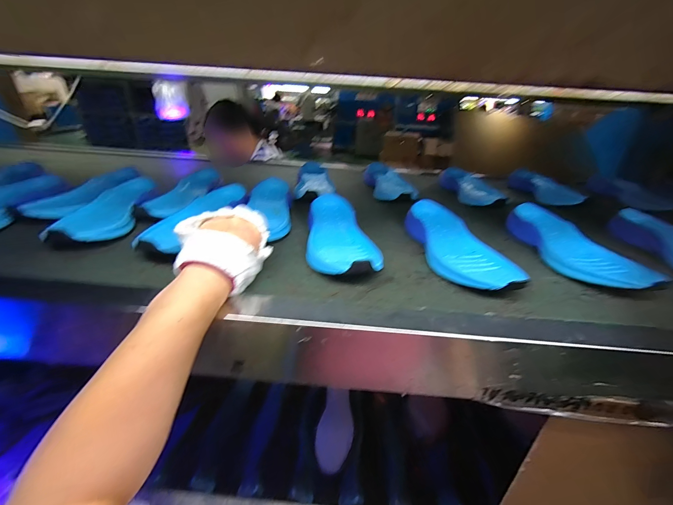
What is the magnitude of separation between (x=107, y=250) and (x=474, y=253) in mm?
532

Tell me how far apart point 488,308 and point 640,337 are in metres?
0.14

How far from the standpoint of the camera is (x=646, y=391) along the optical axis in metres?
0.43

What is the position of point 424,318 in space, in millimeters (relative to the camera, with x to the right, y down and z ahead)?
(98, 73, 325)

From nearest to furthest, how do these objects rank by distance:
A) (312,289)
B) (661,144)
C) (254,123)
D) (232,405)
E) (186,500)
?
(312,289) → (186,500) → (232,405) → (661,144) → (254,123)

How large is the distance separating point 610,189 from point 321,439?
986 mm

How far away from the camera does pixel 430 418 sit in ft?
2.06

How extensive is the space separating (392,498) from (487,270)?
474mm

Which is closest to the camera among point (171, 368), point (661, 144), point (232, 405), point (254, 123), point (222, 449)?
point (171, 368)

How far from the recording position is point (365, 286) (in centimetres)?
38.3

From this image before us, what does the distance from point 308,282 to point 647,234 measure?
58.1cm

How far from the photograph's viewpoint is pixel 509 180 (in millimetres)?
858

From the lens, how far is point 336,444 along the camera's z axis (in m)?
0.61

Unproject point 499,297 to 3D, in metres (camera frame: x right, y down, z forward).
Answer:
(0.205, 0.057, 0.369)

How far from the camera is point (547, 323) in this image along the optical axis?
0.33 metres

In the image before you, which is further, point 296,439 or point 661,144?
point 661,144

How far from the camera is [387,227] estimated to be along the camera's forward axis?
551 mm

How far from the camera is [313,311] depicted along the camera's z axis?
327mm

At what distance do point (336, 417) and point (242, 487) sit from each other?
0.708 ft

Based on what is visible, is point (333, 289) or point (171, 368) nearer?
point (171, 368)

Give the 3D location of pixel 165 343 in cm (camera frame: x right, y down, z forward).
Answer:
(-15.0, 8.0, 25.9)

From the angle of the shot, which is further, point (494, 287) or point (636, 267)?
point (636, 267)

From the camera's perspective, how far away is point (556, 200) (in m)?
0.70
